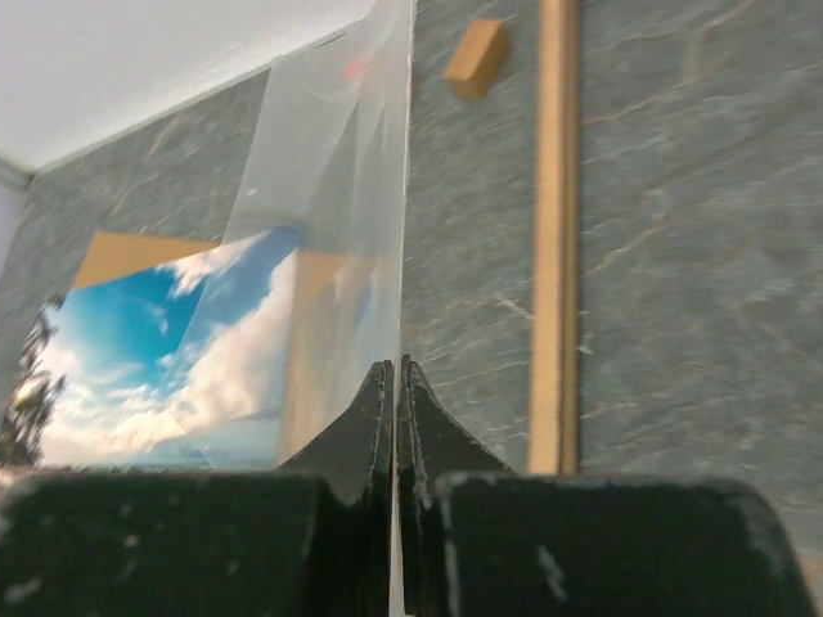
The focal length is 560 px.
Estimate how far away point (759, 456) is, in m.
0.252
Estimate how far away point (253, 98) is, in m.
0.564
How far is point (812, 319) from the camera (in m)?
0.259
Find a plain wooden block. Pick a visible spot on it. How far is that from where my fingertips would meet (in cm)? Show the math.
Where the fingertips would meet: pixel (396, 373), depth ≈ 15.0 cm
Plain wooden block: pixel (482, 52), depth ≈ 39.1 cm
Forward = object depth − fingertip depth = 39.1 − 15.0 = 24.1 cm
Right of the fingertips ≈ 5.8 cm
Down from the fingertips ≈ -19.9 cm
Total distance = √(forward² + right² + down²) = √(24.1² + 5.8² + (-19.9)²) = 31.8 cm
